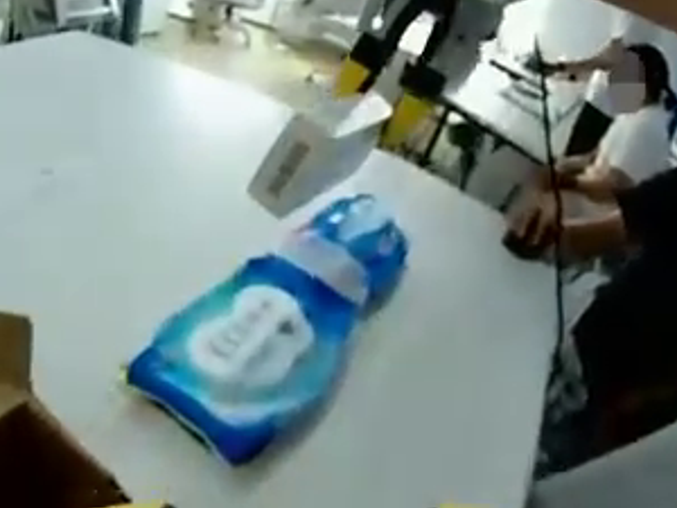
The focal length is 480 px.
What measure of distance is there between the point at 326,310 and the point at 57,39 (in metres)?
0.990

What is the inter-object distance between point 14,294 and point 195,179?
277 mm

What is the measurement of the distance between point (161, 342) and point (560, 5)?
14.213 feet

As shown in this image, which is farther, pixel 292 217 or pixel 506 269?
pixel 506 269

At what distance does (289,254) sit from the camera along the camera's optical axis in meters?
0.439

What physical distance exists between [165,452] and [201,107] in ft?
2.020

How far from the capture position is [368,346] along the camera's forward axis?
0.433 metres

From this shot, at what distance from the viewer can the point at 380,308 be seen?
482mm

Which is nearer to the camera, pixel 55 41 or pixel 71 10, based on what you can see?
pixel 55 41

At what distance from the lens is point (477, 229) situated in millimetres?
704

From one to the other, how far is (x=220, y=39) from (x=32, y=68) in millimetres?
3792

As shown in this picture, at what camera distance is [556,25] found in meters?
3.496

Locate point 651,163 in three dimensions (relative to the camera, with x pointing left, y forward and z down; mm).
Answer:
(-1125, 1431, -341)

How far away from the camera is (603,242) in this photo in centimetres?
87.9

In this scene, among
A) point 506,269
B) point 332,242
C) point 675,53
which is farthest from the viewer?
point 675,53

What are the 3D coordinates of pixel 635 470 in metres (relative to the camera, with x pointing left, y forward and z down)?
(-0.232, 0.287, 0.159)

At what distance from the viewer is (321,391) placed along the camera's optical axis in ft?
1.098

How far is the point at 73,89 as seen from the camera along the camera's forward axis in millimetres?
689

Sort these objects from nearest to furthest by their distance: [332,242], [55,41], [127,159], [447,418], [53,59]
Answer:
1. [447,418]
2. [332,242]
3. [127,159]
4. [53,59]
5. [55,41]

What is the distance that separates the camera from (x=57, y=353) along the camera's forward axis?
12.35 inches

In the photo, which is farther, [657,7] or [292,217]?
[292,217]

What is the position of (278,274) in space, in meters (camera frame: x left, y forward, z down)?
(0.052, 0.414, 0.018)

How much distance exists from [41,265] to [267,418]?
258 millimetres
